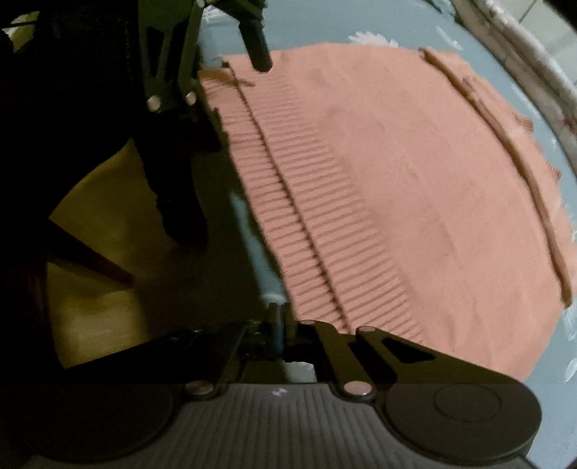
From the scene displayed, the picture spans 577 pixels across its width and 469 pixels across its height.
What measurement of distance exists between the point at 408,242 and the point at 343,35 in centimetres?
34.0

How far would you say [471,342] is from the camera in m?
0.177

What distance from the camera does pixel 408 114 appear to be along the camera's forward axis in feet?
0.816

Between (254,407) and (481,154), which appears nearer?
(254,407)

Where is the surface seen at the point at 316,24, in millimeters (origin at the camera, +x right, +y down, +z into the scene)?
(53, -346, 307)

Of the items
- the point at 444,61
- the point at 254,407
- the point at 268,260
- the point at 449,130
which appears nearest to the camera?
the point at 254,407

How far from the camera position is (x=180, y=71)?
8.6 cm

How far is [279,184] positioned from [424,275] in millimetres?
127

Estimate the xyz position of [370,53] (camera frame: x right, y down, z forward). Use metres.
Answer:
(0.118, -0.261, 0.278)

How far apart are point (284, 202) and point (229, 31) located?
26.9 centimetres

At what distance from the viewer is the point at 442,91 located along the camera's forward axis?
0.287m

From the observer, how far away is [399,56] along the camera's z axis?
29.9 cm

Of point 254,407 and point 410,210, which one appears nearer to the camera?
point 254,407

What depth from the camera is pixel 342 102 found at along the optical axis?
8.75 inches

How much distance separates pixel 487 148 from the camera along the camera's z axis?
0.265 m

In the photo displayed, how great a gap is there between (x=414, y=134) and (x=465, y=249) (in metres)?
0.128

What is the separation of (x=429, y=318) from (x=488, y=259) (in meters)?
0.108

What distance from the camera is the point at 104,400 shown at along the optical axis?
4.4 cm

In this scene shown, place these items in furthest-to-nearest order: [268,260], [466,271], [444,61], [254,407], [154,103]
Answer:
[444,61] → [466,271] → [268,260] → [154,103] → [254,407]

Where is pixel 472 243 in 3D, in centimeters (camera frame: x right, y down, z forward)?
(17.9, -0.4, 20.8)

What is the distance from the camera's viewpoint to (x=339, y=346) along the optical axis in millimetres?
75

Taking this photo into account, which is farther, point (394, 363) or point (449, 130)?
point (449, 130)

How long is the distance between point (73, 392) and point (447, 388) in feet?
0.294
